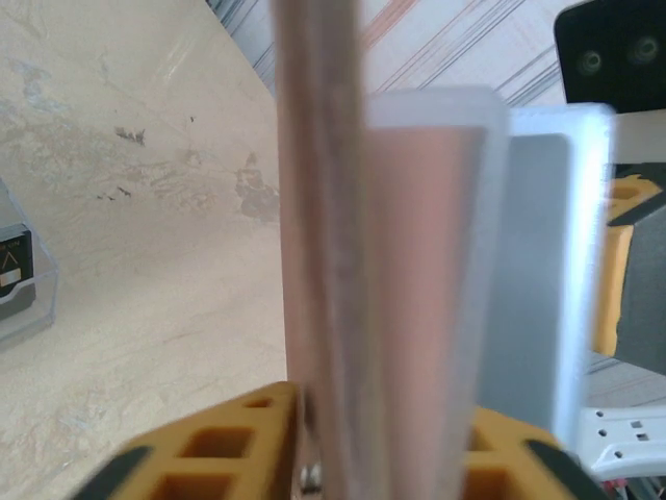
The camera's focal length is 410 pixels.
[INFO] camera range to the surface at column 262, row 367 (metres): 0.370
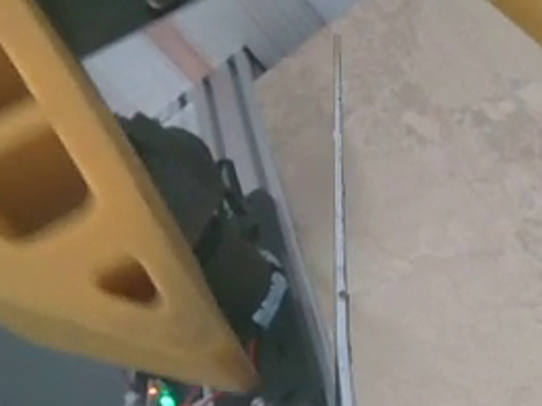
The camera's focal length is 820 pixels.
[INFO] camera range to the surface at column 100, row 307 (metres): 0.088
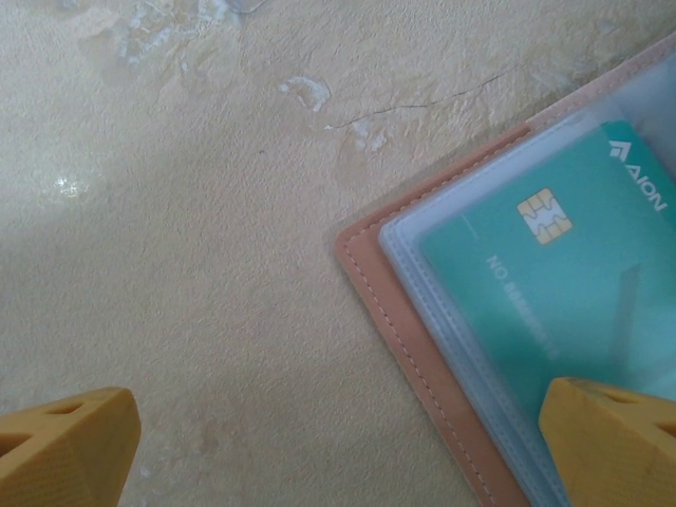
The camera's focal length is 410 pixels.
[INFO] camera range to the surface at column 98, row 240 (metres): 0.125
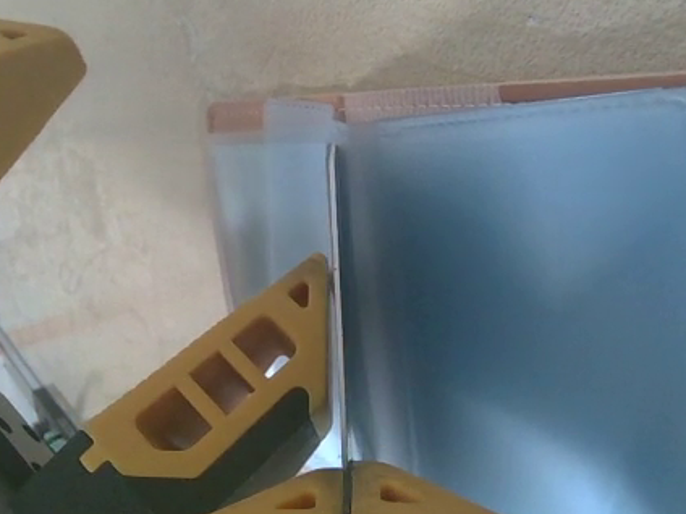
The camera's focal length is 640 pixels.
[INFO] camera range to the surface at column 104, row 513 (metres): 0.100
